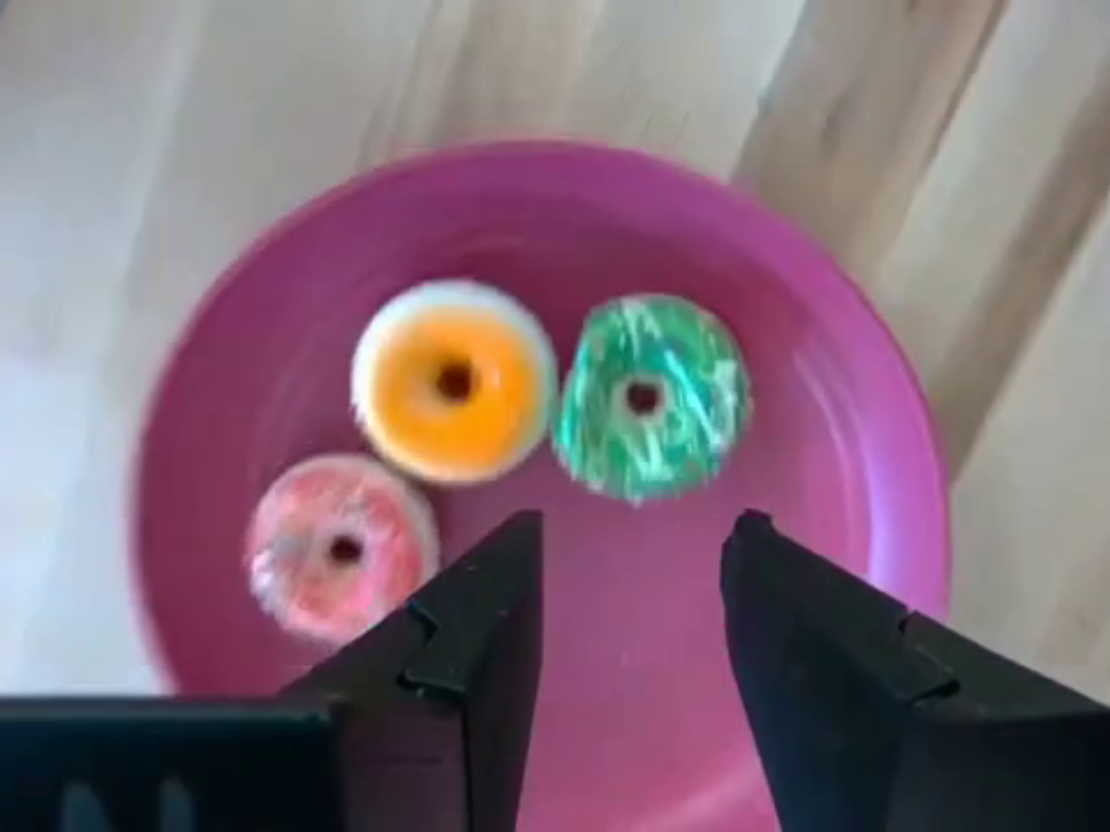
Q1. When the green donut at x=655, y=400 is pulled away from the orange donut at x=456, y=359, which side of the green donut at x=655, y=400 goes first, right or left?
A1. right

Q2. To pass between the green donut at x=655, y=400 and the orange donut at x=456, y=359 without going around either, which side of the green donut at x=655, y=400 should the fingers skim past, right or left?
A2. left

